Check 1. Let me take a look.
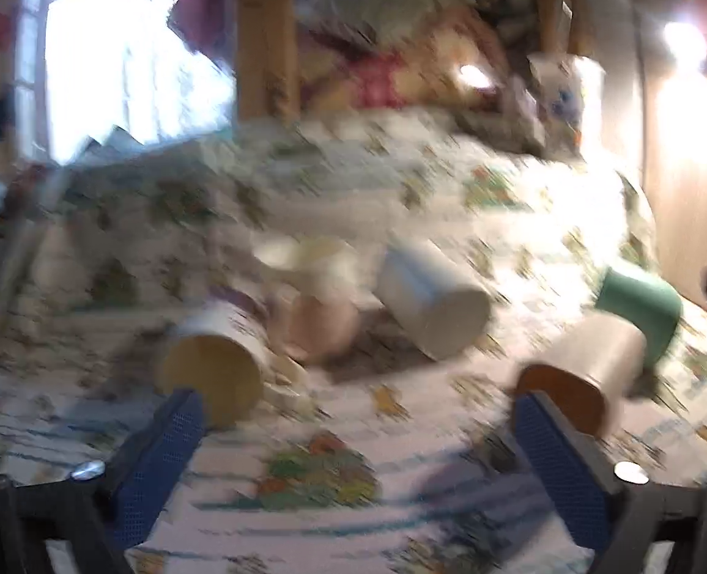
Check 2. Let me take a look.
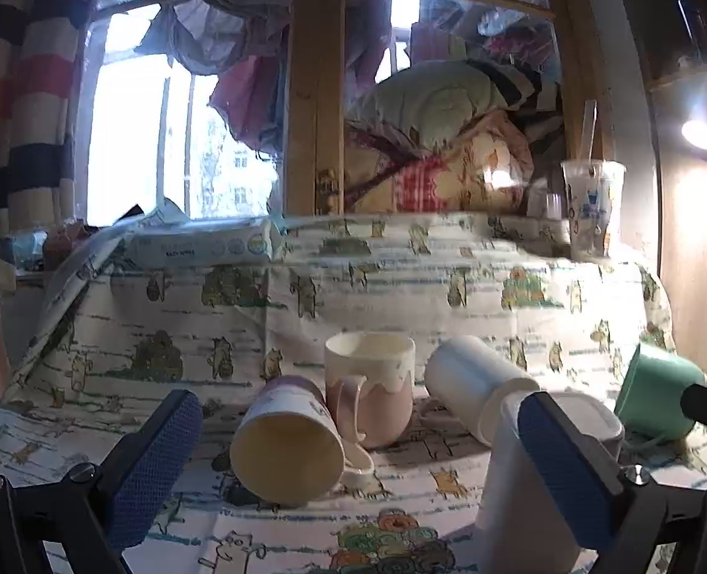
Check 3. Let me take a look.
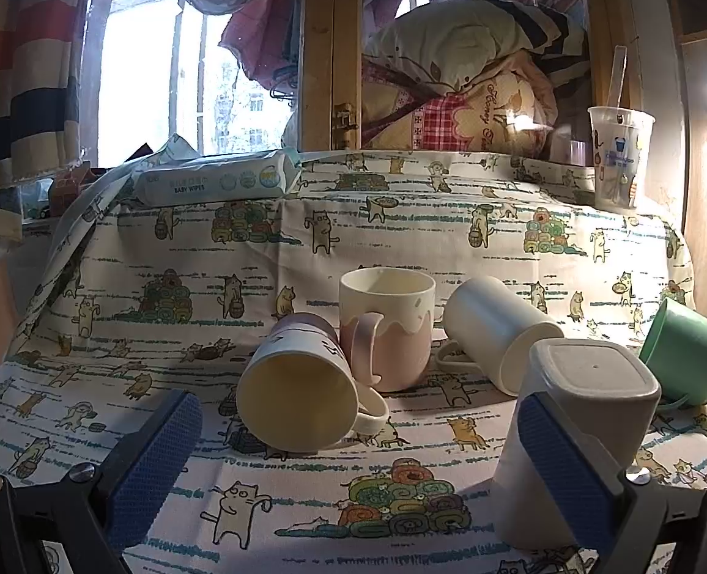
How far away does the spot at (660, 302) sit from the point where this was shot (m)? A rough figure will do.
roughly 0.47 m

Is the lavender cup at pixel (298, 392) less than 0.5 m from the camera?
yes

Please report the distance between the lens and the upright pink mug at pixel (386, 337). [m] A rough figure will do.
roughly 0.29 m

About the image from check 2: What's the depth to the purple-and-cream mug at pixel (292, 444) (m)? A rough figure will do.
roughly 0.23 m

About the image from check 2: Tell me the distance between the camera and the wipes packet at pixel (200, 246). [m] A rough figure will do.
roughly 0.44 m

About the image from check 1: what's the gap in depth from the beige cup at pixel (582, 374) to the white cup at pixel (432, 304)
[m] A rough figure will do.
roughly 0.11 m

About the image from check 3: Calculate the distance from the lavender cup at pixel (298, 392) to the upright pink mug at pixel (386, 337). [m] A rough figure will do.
roughly 0.09 m

